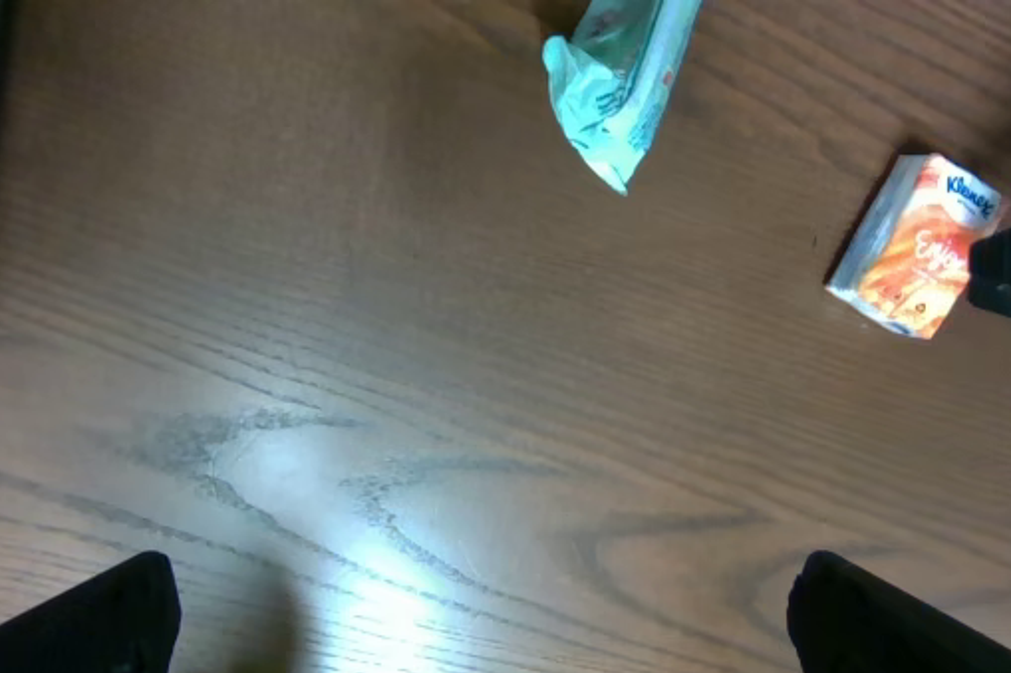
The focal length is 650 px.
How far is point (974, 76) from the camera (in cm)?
31.6
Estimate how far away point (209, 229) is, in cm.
28.6
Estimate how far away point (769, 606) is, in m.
0.356
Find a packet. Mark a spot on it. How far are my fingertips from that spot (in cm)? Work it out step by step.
Where the fingertips would meet: pixel (476, 587), depth ~ 9.5 cm
Packet: pixel (902, 274), depth ~ 30.5 cm
Forward = object depth - fingertip depth = 30.5 - 9.5 = 21.0 cm
Right of the fingertips ~ 20.1 cm
Down from the fingertips ~ -7.4 cm
Distance = sqrt(forward**2 + right**2 + down**2) = sqrt(21.0**2 + 20.1**2 + (-7.4)**2) = 30.0 cm
